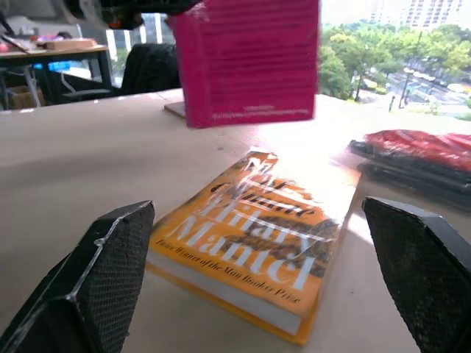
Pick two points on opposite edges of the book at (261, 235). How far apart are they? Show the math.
Real span ≈ 14.4 cm
Edge pixels: (176, 209), (331, 258)
Span in pixels = √((331 − 176)² + (258 − 209)²) = 163 px
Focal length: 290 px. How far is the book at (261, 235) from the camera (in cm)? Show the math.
Distance = focal length × real span ÷ span in pixels = 290 × 14.4 ÷ 163 = 25.6 cm
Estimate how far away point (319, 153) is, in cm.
41.2
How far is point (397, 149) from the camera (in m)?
0.338
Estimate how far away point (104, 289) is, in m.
0.065
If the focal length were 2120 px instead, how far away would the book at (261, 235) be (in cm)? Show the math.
Distance = focal length × real span ÷ span in pixels = 2120 × 14.4 ÷ 163 = 187.3 cm
